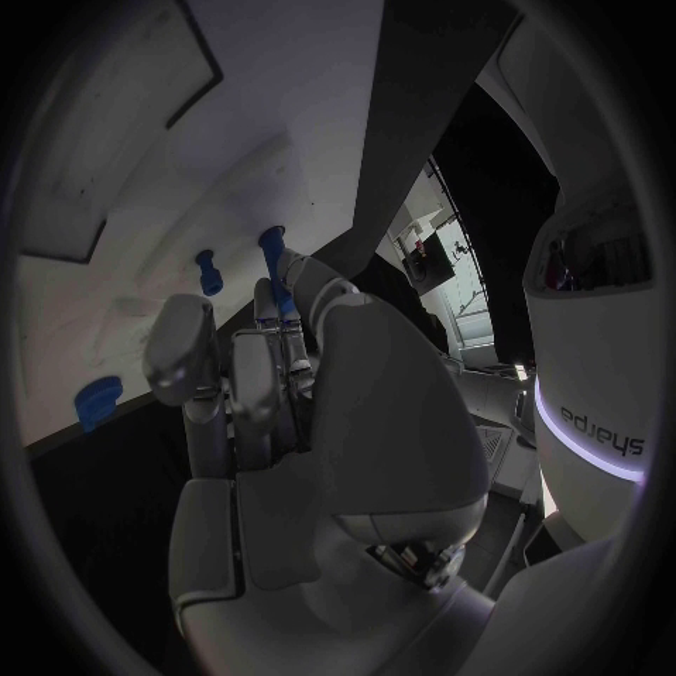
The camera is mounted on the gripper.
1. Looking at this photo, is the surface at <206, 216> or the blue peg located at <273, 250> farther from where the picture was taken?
The blue peg located at <273, 250> is the more distant one.
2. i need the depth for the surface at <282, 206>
Looks like 11.1 centimetres.
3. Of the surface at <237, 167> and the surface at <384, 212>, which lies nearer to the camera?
The surface at <237, 167>, I think.
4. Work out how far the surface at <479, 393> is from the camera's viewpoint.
42.3 centimetres or so.
